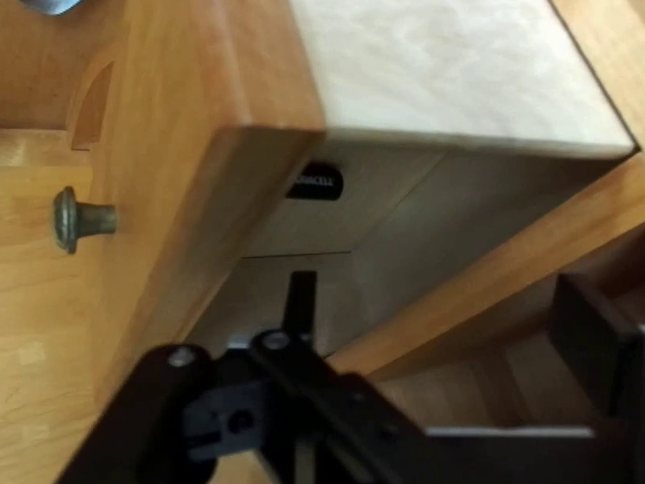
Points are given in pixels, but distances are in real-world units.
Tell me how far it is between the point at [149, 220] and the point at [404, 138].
6.9 centimetres.

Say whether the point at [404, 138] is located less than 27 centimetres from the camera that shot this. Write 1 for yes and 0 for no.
1

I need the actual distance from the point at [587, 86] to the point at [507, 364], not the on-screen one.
20.9 centimetres.

